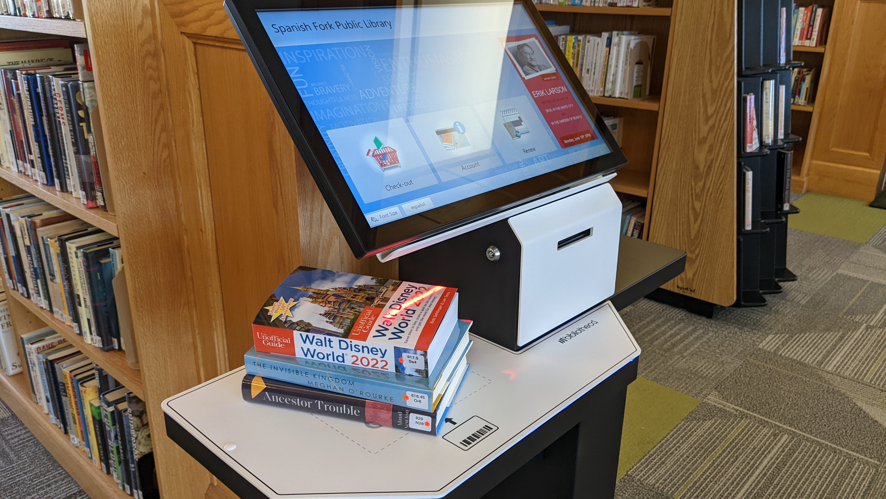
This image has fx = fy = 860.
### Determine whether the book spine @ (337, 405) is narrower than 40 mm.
yes

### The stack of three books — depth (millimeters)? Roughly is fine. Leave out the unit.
932

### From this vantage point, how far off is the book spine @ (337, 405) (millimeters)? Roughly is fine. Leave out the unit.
951

